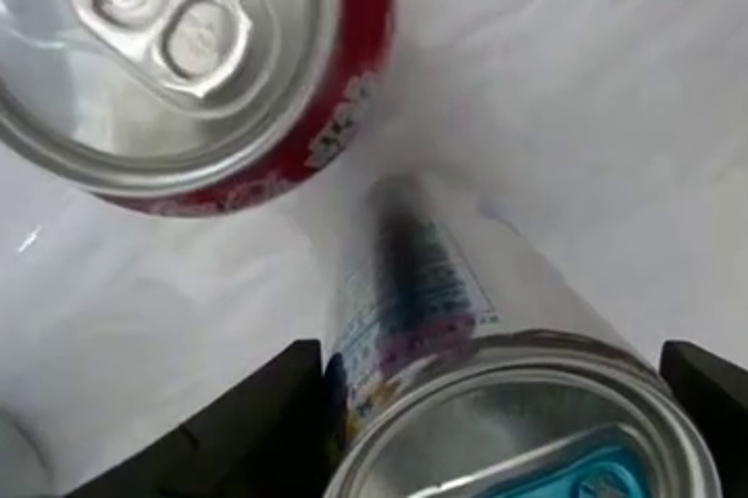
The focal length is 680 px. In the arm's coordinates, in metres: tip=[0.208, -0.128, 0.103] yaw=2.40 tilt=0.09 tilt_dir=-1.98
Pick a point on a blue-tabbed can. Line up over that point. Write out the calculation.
Blue-tabbed can: at (513, 496)
Going straight down, the gripper lands at: (508, 377)
Offset right in the image ≈ -0.001 m
Offset up in the image ≈ -0.002 m
Image right, in the arm's axes = (cos(yaw), sin(yaw)) = (cos(2.40), sin(2.40)) = (-0.737, 0.675)
Image up, in the arm's axes = (-sin(yaw), cos(yaw)) = (-0.675, -0.737)
Move = offset right × image right + offset up × image up = -0.001 × (-0.737, 0.675) + (-0.002) × (-0.675, -0.737) = (0.002, 0.001) m
Goal = tip + move = (0.208, -0.128) + (0.002, 0.001) = (0.210, -0.127) m
Distance to move = √(0.002² + 0.001²) = 0.002 m
Lined up before moving (within 0.02 m)? 0.002 < 0.02, so yes
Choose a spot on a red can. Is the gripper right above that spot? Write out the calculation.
Red can: at (153, 30)
Going straight down, the gripper lands at: (508, 377)
Offset right in the image ≈ -0.047 m
Offset up in the image ≈ 0.052 m
Image right, in the arm's axes = (cos(yaw), sin(yaw)) = (cos(2.40), sin(2.40)) = (-0.737, 0.675)
Image up, in the arm's axes = (-sin(yaw), cos(yaw)) = (-0.675, -0.737)
Move = offset right × image right + offset up × image up = -0.047 × (-0.737, 0.675) + 0.052 × (-0.675, -0.737) = (0.000, -0.070) m
Goal = tip + move = (0.208, -0.128) + (0.000, -0.070) = (0.208, -0.198) m
Distance to move = √(0.000² + (-0.070)²) = 0.070 m
Lined up (within 0.02 m)? 0.070 ≥ 0.02, so no
